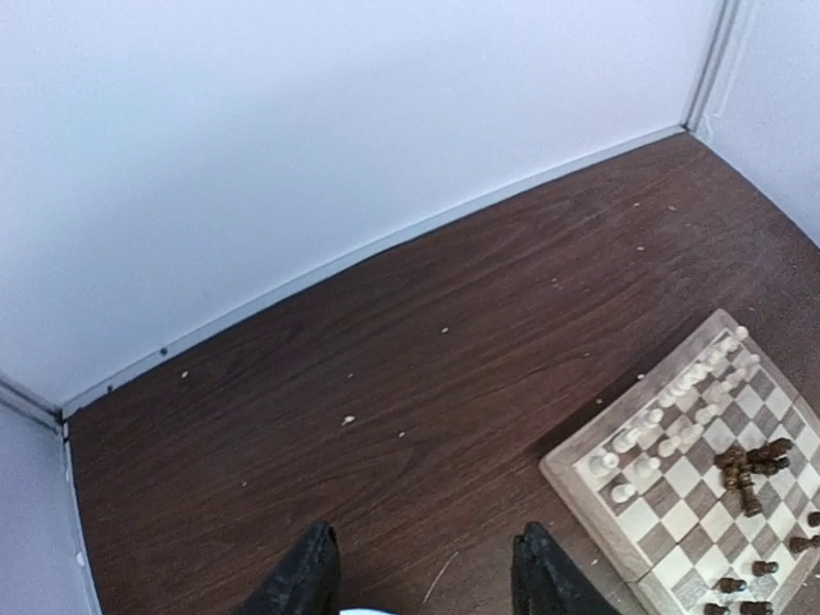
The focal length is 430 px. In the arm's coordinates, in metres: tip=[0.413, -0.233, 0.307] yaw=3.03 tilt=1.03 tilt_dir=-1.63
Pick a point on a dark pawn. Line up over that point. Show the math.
Dark pawn: at (761, 569)
Going straight down, the gripper lands at: (450, 569)
Gap right in the picture ≈ 0.294 m
Gap up in the picture ≈ -0.047 m
Picture right, in the arm's axes = (cos(yaw), sin(yaw)) = (cos(3.03), sin(3.03)) = (-0.994, 0.111)
Picture up, in the arm's axes = (-sin(yaw), cos(yaw)) = (-0.111, -0.994)
Move = gap right × picture right + gap up × picture up = 0.294 × (-0.994, 0.111) + (-0.047) × (-0.111, -0.994) = (-0.287, 0.079) m
Target = tip + move = (0.413, -0.233) + (-0.287, 0.079) = (0.126, -0.154) m
Length of the move = √((-0.287)² + 0.079²) = 0.298 m
Lined up already (within 0.02 m)? 0.298 ≥ 0.02, so no
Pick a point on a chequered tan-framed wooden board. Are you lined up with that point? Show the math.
Chequered tan-framed wooden board: at (679, 537)
Going straight down, the gripper lands at: (450, 569)
Gap right in the picture ≈ 0.206 m
Gap up in the picture ≈ 0.005 m
Picture right, in the arm's axes = (cos(yaw), sin(yaw)) = (cos(3.03), sin(3.03)) = (-0.994, 0.111)
Picture up, in the arm's axes = (-sin(yaw), cos(yaw)) = (-0.111, -0.994)
Move = gap right × picture right + gap up × picture up = 0.206 × (-0.994, 0.111) + 0.005 × (-0.111, -0.994) = (-0.205, 0.018) m
Target = tip + move = (0.413, -0.233) + (-0.205, 0.018) = (0.208, -0.215) m
Length of the move = √((-0.205)² + 0.018²) = 0.206 m
Lined up (within 0.02 m)? 0.206 ≥ 0.02, so no
